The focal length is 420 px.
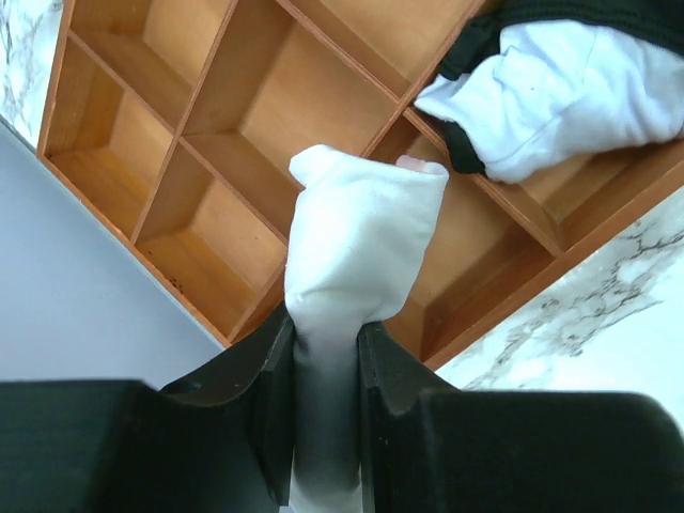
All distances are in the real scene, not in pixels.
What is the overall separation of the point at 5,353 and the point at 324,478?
0.936 feet

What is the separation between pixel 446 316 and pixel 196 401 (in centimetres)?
18.2

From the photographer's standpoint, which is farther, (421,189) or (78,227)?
(78,227)

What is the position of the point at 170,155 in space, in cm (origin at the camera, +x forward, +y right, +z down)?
(21.7, -9.1, -5.5)

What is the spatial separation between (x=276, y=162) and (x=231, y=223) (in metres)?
0.057

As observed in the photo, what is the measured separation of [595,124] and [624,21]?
0.030m

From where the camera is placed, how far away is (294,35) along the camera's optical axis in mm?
214

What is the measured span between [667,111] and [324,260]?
4.76 inches

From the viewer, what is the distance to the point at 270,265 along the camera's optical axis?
0.275 metres

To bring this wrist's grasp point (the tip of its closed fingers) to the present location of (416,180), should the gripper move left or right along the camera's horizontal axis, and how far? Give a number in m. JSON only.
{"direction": "right", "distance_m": 0.026}

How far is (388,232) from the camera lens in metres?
0.114

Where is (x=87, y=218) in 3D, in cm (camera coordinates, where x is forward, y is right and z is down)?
(37.9, -23.5, -3.9)

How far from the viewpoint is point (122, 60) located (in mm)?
227

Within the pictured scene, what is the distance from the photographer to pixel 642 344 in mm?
198

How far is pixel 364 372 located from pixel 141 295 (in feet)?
1.103

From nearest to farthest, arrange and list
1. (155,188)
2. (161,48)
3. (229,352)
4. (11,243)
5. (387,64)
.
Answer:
(229,352), (387,64), (155,188), (161,48), (11,243)

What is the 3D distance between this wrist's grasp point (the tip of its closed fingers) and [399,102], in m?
0.084

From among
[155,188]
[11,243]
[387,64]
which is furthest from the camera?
[11,243]

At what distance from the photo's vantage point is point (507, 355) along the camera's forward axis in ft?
0.754

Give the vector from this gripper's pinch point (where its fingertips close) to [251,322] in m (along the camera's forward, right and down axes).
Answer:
(0.101, -0.049, 0.017)

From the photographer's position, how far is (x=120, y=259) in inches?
14.85

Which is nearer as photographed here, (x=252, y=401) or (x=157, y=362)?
(x=252, y=401)

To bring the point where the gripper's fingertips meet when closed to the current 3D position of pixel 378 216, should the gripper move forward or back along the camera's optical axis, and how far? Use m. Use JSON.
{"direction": "back", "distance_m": 0.037}

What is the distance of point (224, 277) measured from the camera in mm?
282

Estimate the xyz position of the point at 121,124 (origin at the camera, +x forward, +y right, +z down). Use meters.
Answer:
(0.286, -0.154, -0.095)

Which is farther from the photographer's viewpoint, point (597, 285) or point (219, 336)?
point (219, 336)

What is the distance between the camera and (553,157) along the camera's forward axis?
155 mm
